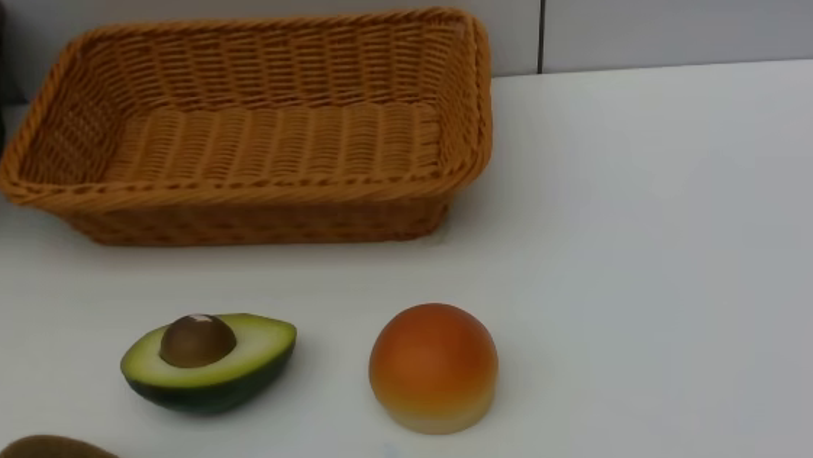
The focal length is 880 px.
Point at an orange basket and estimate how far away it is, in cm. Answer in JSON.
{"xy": [312, 129], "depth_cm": 65.7}
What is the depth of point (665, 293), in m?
0.52
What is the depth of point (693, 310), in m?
0.51
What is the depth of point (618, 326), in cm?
50.2
